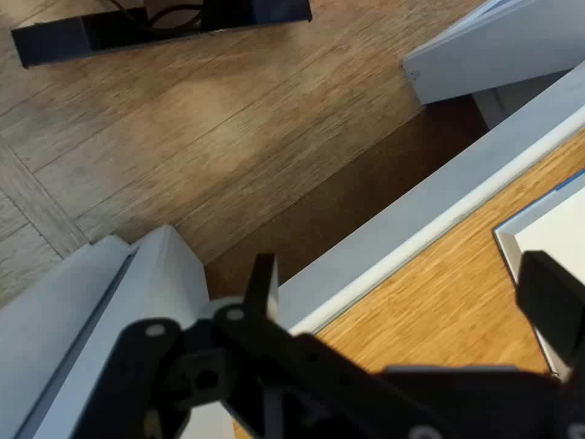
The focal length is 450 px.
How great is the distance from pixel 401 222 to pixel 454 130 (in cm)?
85.7

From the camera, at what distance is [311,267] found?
0.608 m

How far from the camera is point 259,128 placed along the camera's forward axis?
117.4cm

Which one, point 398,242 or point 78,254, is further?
point 78,254

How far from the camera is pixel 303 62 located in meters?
1.179

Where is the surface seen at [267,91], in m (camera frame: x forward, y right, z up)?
(1.168, -0.063, 0.333)

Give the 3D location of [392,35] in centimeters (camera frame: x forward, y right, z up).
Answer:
(122.2, 27.5, 50.8)

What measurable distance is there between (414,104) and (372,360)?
37.01 inches

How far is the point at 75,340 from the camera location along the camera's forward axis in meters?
0.535

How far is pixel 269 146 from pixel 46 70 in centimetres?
54.0

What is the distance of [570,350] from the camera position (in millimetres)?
125

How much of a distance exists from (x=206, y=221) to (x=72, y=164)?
13.34 inches

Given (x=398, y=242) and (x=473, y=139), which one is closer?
(x=398, y=242)

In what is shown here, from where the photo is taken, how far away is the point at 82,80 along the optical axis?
1.071 m

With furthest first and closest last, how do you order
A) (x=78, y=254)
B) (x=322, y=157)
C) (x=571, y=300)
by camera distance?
(x=322, y=157) > (x=78, y=254) > (x=571, y=300)

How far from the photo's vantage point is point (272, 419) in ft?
0.325

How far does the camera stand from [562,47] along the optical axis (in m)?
0.755

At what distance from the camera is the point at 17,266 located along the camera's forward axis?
108.7 cm

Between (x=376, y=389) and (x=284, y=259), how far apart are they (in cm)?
115.0

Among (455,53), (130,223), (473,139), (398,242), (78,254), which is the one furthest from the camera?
(473,139)

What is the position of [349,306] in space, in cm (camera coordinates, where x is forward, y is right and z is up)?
(48.9, 6.3, -9.6)

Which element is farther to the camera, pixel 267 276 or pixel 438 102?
pixel 438 102

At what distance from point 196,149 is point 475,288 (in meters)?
0.819
